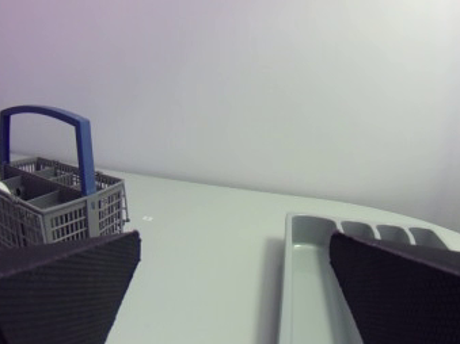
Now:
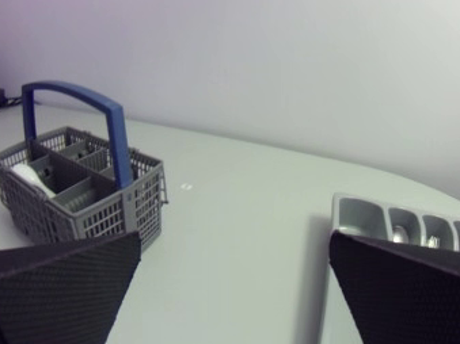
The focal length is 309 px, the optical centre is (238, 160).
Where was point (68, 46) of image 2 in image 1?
[38, 95]
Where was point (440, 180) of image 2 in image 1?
[396, 204]
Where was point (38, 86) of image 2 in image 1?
[16, 110]
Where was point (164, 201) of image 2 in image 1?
[126, 219]
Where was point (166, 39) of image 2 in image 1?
[128, 89]
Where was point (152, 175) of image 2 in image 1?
[114, 190]
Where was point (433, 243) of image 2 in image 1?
hidden
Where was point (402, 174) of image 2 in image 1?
[357, 202]
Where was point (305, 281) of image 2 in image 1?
[264, 288]
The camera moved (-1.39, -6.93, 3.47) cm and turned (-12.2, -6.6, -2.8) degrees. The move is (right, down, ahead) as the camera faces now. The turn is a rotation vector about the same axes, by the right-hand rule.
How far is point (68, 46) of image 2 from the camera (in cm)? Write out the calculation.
Same point in image 1: (38, 95)
Lens distortion: too large to triangulate
Estimated depth ≈ 80.8 cm
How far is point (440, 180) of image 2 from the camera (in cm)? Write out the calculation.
Same point in image 1: (396, 204)
Lens distortion: too large to triangulate
Estimated depth ≈ 71.0 cm
